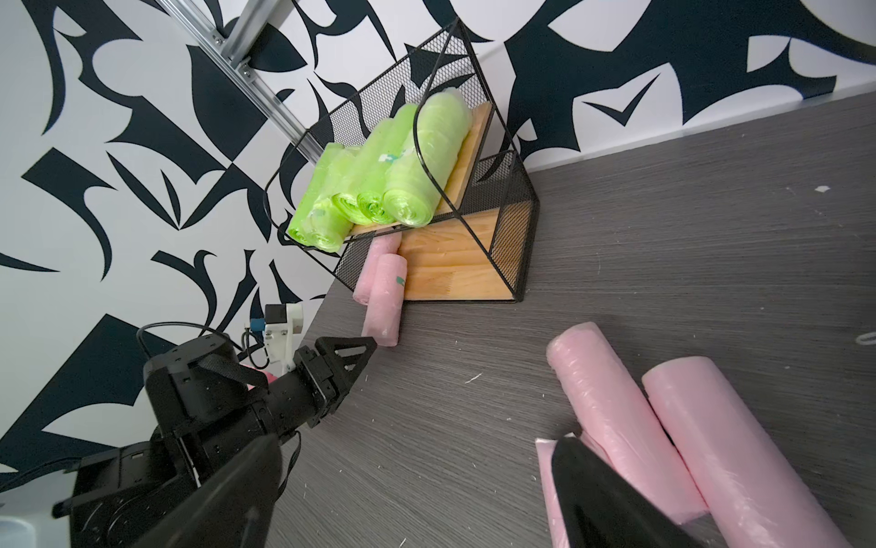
**Question:** to get to the green-labelled roll at pixel <412, 197>, which way does the gripper go and how far on each axis
I need it in m.
**Answer:** 0.011 metres left, 0.024 metres up and 0.215 metres forward, gripper frame.

**Question:** How far forward is the end pink roll at pixel <390, 272>, measured from the fingertips along where the gripper points (m)?
**Answer:** Approx. 0.379 metres.

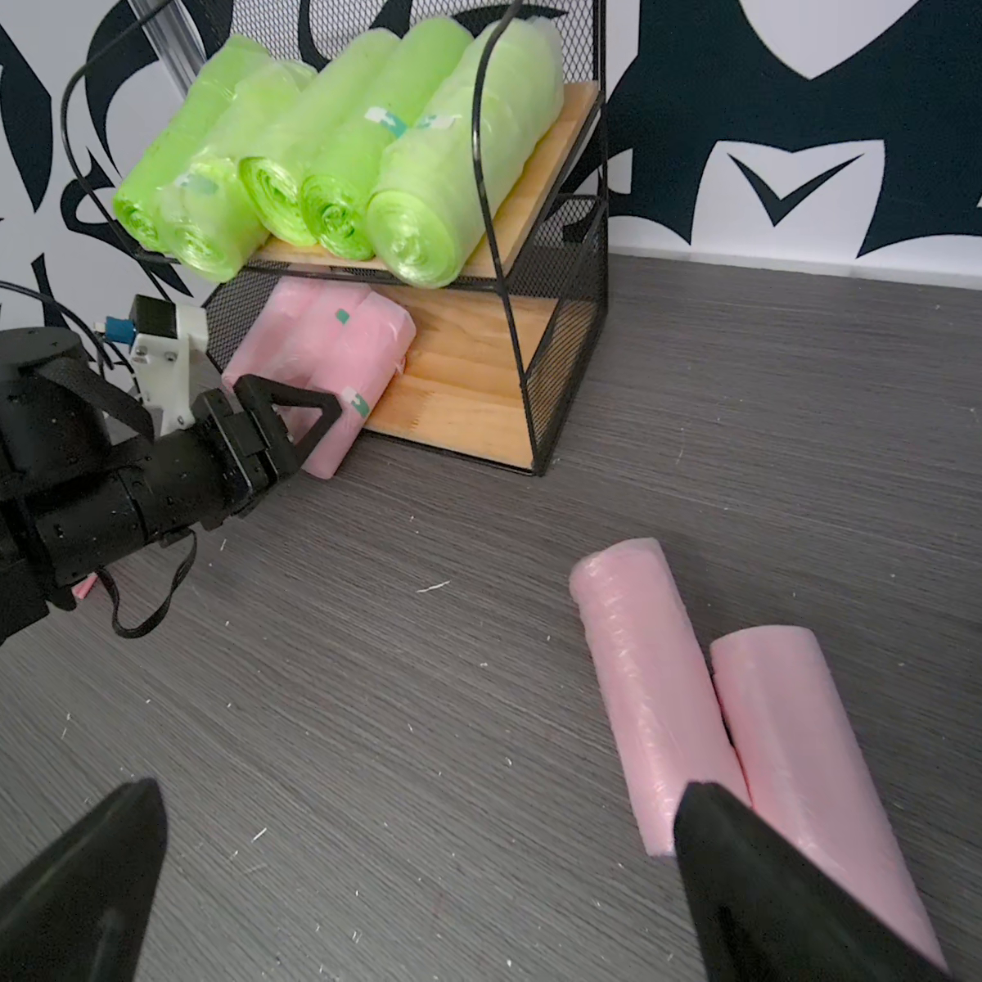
**Question:** to get to the green-labelled roll at pixel <275, 161>, which way does the gripper go and how far on each axis
I need it in m.
**Answer:** 0.083 metres left, 0.105 metres up and 0.267 metres forward, gripper frame.

**Question:** How far forward is the pink roll at pixel <668, 727>, measured from the fingertips along where the gripper points (m)?
**Answer:** Approx. 0.122 metres.

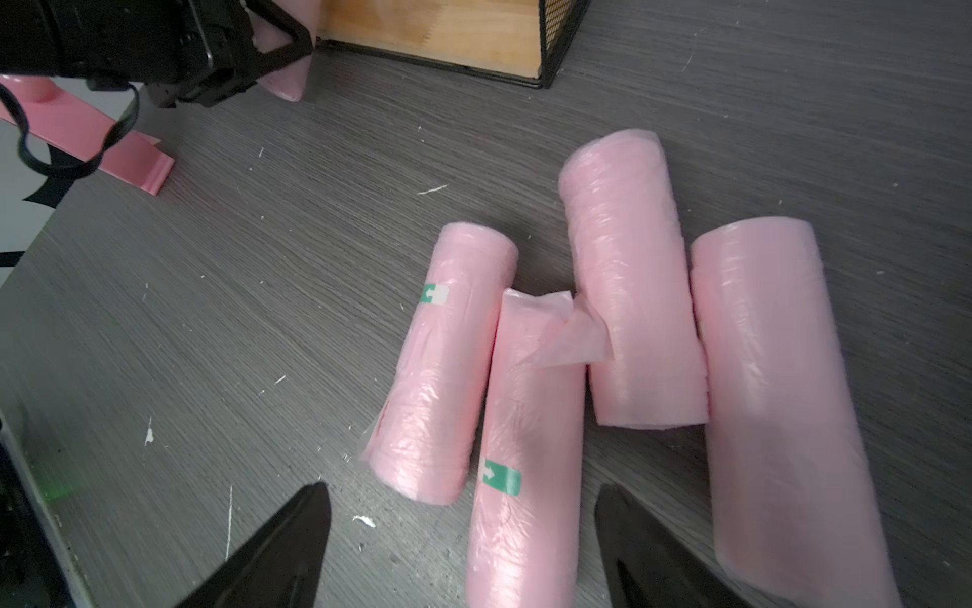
**Question:** to get to the pink roll at pixel <795, 505>, which way does the gripper go and how far on each axis
I need it in m.
**Answer:** 0.119 metres right, 0.028 metres down and 0.019 metres forward, gripper frame.

**Question:** How far forward is the green label at pixel <501, 478>, measured from the fingertips along where the gripper points (m)?
**Answer:** Approx. 0.042 metres.

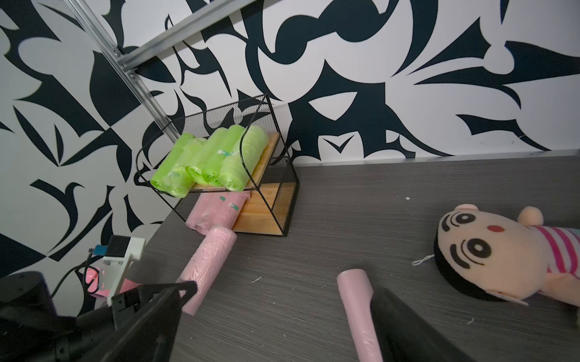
**Question:** How far forward is the plush doll at pixel <502, 259>, measured from the fingertips along where the gripper points (m)?
**Answer:** Approx. 0.112 metres.

